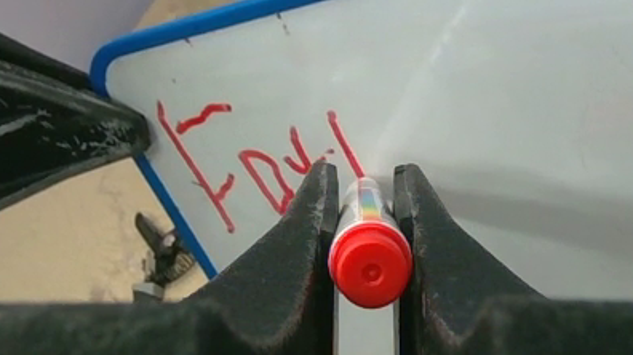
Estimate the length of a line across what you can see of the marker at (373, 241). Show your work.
True size ≈ 1.1 cm
Edges: (328, 265), (398, 229)
Size in pixels = √((398 - 328)² + (265 - 229)²) = 79 px
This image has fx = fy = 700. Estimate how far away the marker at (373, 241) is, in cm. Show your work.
Distance = focal length × true size / size in pixels = 700 × 1.1 / 79 = 9.7 cm
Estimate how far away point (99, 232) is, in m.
0.509
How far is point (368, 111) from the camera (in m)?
0.200
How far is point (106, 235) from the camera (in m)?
0.502
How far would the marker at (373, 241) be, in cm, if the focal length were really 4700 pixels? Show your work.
Distance = focal length × true size / size in pixels = 4700 × 1.1 / 79 = 65.4 cm
